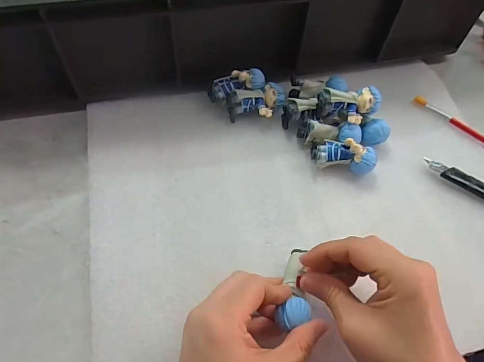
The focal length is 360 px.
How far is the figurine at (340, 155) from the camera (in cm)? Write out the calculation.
Edge pixels: (311, 149), (377, 160)
Physical size ~ 6.5 cm
Size in pixels = sqrt((377 - 311)**2 + (160 - 149)**2) = 67 px
Distance from the camera = focal length * physical size / size in pixels = 360 * 6.5 / 67 = 34.9 cm
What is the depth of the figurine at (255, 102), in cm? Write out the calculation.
Edge pixels: (227, 109), (285, 97)
Physical size ~ 6.3 cm
Size in pixels = sqrt((285 - 227)**2 + (109 - 97)**2) = 59 px
Distance from the camera = focal length * physical size / size in pixels = 360 * 6.3 / 59 = 38.4 cm
